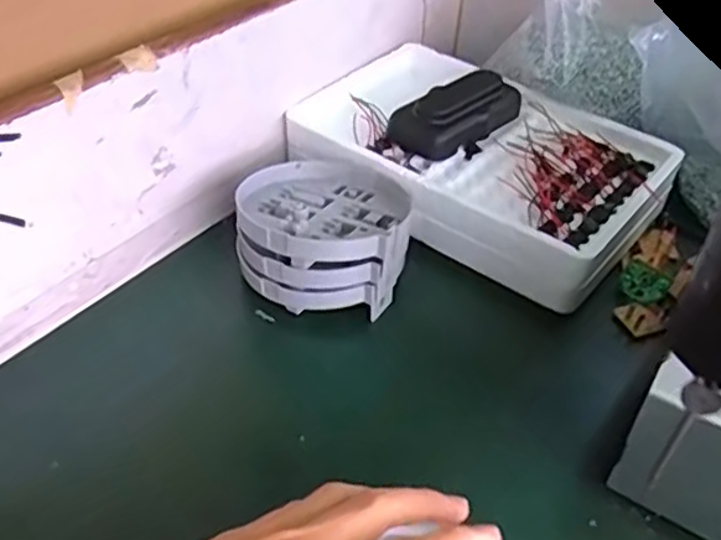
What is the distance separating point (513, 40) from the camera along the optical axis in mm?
598

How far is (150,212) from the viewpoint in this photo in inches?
17.70

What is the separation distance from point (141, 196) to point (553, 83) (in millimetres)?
302

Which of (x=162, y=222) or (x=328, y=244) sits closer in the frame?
(x=328, y=244)

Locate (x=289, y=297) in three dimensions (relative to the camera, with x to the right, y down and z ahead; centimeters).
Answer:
(-4.2, 1.6, 43.1)

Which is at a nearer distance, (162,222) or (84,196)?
(84,196)

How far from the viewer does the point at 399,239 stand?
422mm

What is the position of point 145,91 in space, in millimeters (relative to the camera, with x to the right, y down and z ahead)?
(-119, -99, 403)

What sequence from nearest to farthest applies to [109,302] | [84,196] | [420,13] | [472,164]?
[84,196]
[109,302]
[472,164]
[420,13]

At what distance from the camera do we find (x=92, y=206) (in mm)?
410

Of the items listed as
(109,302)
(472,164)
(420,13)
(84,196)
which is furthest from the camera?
(420,13)

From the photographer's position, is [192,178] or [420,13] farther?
[420,13]

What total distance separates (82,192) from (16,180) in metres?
0.042

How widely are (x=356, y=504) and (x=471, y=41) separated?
504 millimetres

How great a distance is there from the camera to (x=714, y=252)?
0.185 meters

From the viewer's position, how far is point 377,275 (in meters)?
0.421

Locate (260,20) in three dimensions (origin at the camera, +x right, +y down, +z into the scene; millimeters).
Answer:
(-63, -158, 462)

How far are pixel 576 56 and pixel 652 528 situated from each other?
33.5 cm

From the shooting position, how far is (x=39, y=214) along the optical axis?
0.381 m

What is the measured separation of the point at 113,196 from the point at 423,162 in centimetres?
20.3

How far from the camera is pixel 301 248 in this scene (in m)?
0.403

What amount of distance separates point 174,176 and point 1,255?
0.117 metres

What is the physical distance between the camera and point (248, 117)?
488mm
